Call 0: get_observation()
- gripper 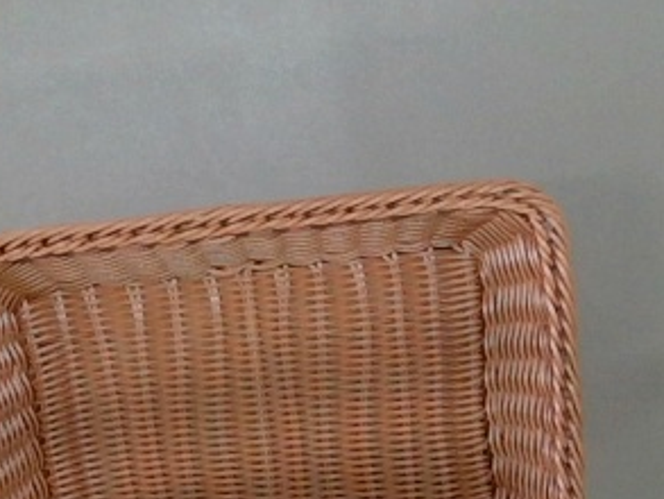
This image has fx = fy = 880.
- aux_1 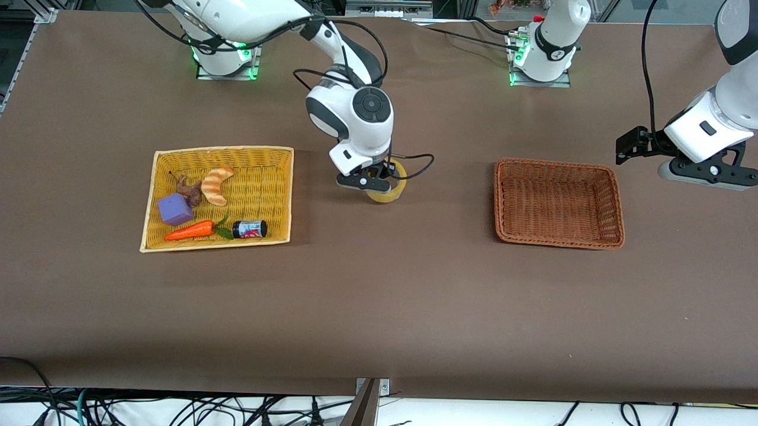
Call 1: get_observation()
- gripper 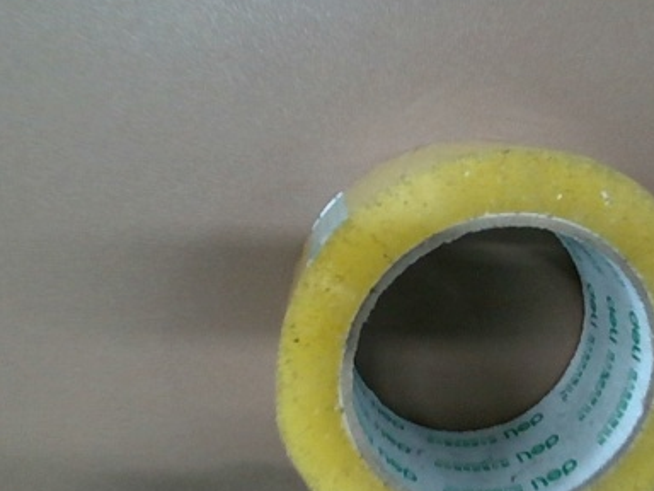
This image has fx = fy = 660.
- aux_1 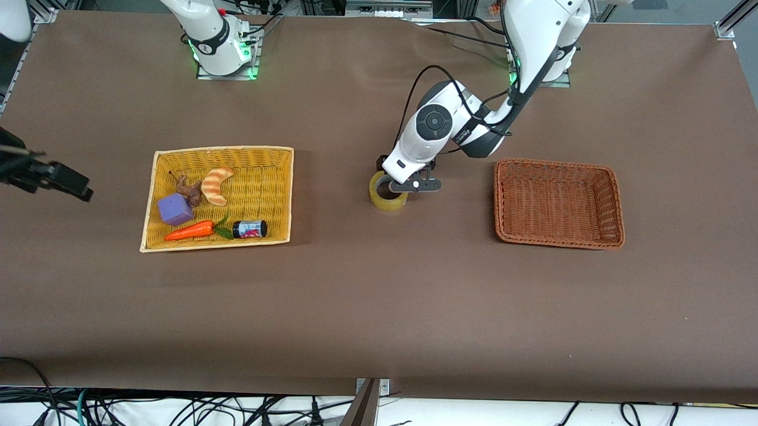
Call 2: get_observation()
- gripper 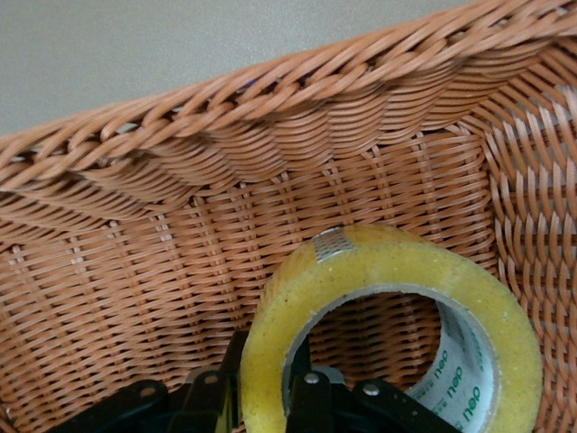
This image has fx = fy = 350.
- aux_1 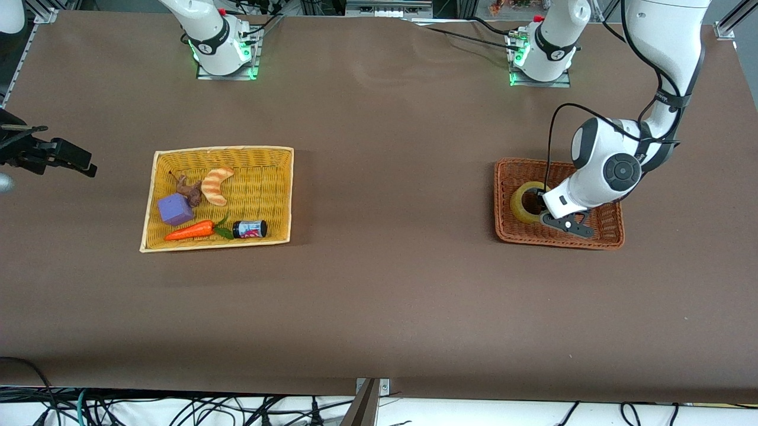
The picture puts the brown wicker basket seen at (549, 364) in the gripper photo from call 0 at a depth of 48 cm.
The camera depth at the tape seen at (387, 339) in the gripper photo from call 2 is 18 cm.
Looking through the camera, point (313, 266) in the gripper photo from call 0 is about 52 cm away.
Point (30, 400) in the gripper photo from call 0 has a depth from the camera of 50 cm.
